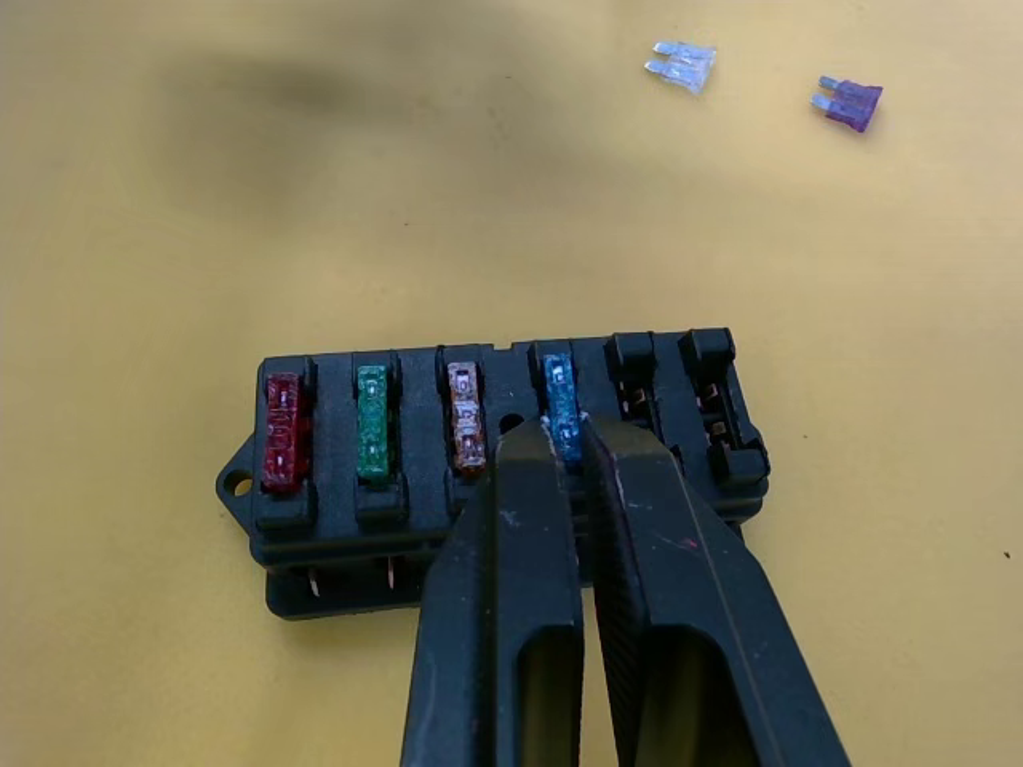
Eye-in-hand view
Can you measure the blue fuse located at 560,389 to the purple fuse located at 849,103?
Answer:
14.3 centimetres
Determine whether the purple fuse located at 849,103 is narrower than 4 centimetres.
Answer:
yes
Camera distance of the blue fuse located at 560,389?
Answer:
11.4 centimetres
